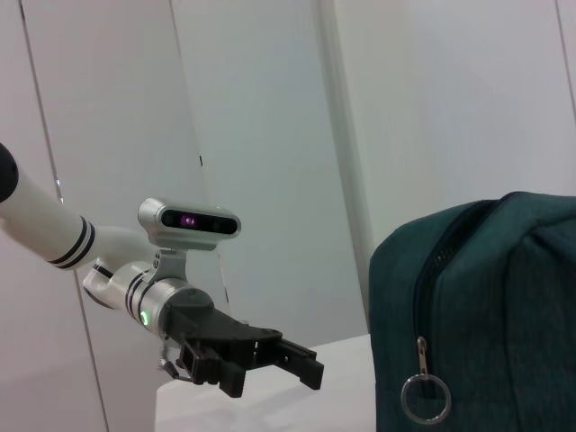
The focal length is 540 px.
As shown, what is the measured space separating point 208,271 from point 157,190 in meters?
0.24

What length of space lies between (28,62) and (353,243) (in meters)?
0.90

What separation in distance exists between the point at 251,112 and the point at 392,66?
41.7cm

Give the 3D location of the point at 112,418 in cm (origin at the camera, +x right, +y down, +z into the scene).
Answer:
(-42.0, 46.8, 127.6)

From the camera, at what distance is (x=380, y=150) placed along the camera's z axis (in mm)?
1140

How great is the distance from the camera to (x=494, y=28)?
751 mm

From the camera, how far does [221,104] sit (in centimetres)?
133.5

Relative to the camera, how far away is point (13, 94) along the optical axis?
52.25 inches

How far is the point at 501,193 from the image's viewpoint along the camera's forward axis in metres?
0.79

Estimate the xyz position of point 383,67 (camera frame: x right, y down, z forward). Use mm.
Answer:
(176, -293, 1070)

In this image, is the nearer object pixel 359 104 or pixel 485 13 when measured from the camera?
pixel 485 13

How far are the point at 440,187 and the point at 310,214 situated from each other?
1.430ft

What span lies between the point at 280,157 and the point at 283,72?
20.7 cm

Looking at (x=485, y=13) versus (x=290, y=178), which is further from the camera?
(x=290, y=178)

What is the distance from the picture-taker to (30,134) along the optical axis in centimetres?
132.9

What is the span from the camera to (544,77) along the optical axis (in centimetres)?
67.9

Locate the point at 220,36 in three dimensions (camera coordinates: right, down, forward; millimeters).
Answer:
(-178, -443, 1339)

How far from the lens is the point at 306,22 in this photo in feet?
4.38

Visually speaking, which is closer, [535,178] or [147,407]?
[535,178]

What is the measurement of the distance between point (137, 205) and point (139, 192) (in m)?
0.03

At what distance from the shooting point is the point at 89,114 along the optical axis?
1.34 m
